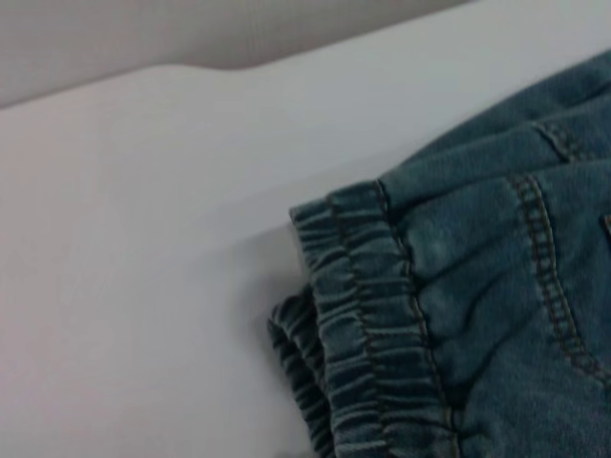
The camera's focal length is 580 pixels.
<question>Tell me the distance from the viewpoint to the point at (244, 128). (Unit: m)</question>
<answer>About 0.301 m.</answer>
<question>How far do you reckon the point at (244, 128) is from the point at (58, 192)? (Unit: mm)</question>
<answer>About 97 mm.</answer>
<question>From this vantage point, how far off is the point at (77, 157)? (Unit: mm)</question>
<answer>About 298 mm.</answer>
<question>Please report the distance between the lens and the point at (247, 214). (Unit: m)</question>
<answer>About 0.274 m.</answer>
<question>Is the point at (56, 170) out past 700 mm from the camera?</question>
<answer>No.</answer>
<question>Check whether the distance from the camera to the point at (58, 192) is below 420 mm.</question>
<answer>Yes.</answer>
